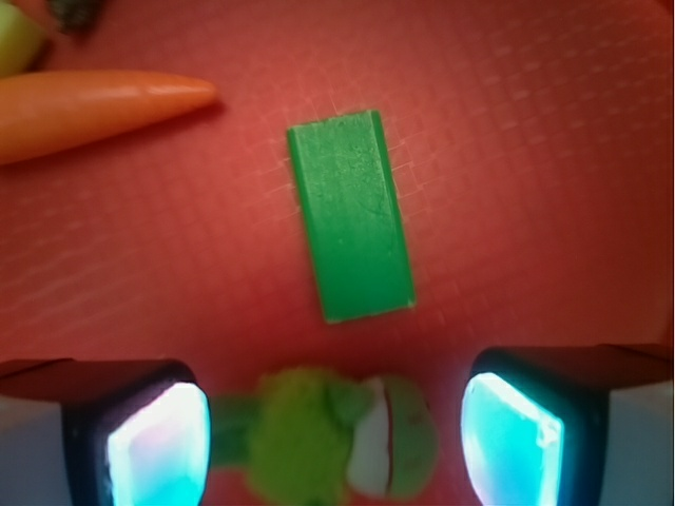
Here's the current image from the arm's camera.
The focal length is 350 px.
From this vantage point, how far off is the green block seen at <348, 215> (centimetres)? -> 10.5 cm
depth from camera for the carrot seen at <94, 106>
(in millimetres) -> 102 mm
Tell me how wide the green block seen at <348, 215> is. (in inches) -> 1.1 in
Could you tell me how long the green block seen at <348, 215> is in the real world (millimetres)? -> 60 mm
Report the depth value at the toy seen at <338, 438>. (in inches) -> 3.7 in
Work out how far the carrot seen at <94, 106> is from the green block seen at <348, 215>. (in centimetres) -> 8.5 cm
